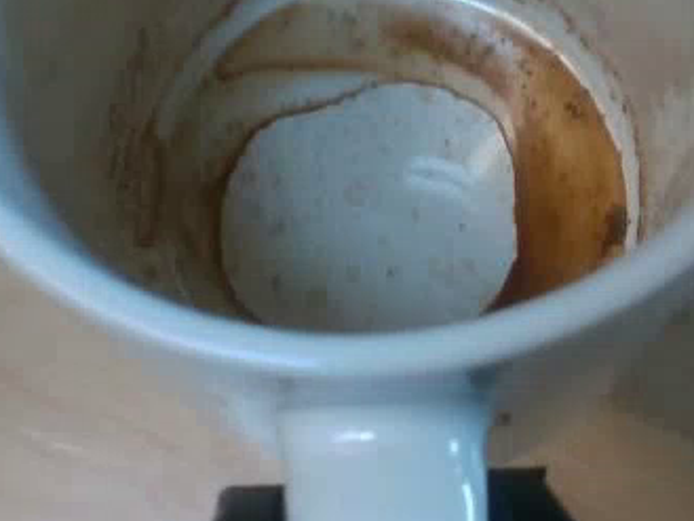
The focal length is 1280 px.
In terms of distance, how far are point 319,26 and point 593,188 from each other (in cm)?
4.2

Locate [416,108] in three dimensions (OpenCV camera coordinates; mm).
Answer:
(10, -21, 177)

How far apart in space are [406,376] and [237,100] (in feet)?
0.292

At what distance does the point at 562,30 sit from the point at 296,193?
0.041 m

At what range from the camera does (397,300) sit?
170 mm

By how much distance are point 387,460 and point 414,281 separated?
0.075 meters

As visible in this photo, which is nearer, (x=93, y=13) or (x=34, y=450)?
(x=93, y=13)

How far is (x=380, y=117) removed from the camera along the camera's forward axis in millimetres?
177

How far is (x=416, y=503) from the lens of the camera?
0.317 ft

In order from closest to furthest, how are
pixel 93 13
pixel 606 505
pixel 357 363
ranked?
1. pixel 357 363
2. pixel 93 13
3. pixel 606 505

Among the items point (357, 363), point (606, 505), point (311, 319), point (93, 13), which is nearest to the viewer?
point (357, 363)

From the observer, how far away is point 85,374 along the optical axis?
310 mm

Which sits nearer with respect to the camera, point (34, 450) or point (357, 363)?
point (357, 363)

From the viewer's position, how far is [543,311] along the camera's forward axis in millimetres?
88

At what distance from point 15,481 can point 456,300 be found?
17.0 cm

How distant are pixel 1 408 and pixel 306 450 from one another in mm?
226

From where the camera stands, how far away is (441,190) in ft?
0.571

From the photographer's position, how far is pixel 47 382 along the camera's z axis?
31.0cm

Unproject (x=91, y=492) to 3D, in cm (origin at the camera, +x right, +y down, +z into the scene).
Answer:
(-6.0, 5.4, 30.3)

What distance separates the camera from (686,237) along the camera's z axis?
90 millimetres

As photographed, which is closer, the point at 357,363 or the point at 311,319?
the point at 357,363

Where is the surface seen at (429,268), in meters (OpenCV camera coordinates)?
(0.011, 0.001, 0.172)

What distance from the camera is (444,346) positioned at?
0.088 metres
